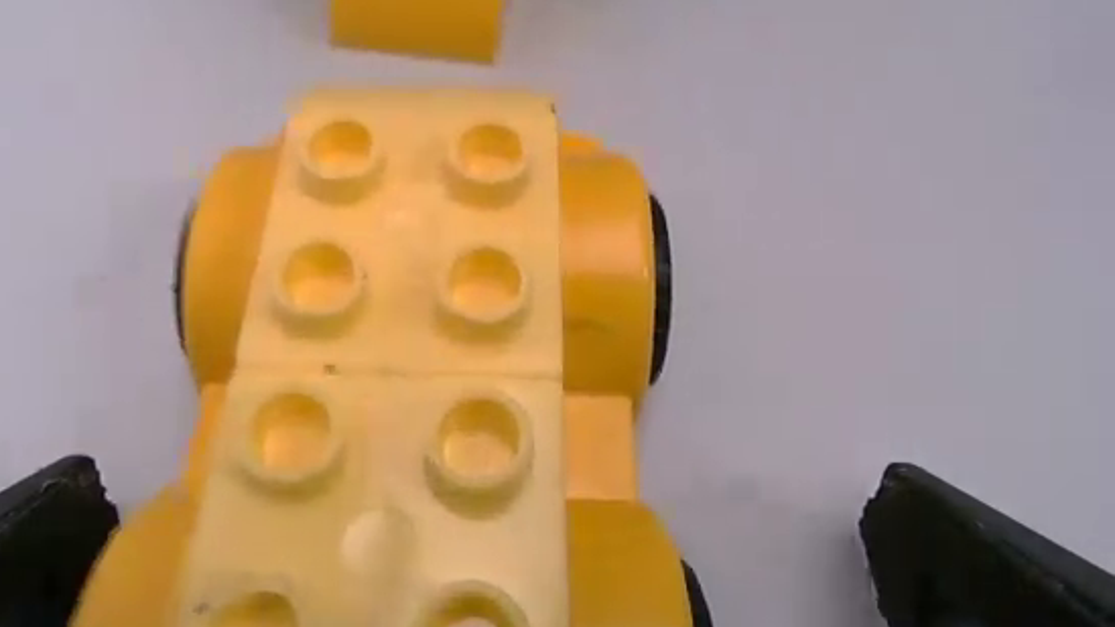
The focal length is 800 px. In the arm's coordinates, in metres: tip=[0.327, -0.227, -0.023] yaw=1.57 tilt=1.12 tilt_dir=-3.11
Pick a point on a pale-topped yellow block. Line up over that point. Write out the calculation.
Pale-topped yellow block: at (376, 556)
Where the gripper would land: (486, 506)
Error right in the picture ≈ -0.007 m
Error up in the picture ≈ -0.014 m
Picture right, in the arm's axes = (cos(yaw), sin(yaw)) = (cos(1.57), sin(1.57)) = (0.001, 1.000)
Picture up, in the arm's axes = (-sin(yaw), cos(yaw)) = (-1.000, 0.001)
Move = error right × picture right + error up × picture up = -0.007 × (0.001, 1.000) + (-0.014) × (-1.000, 0.001) = (0.014, -0.007) m
Target = tip + move = (0.327, -0.227) + (0.014, -0.007) = (0.341, -0.234) m
Length of the move = √(0.014² + (-0.007)²) = 0.016 m
Lined up to begin with (within 0.02 m)? 0.016 < 0.02, so yes
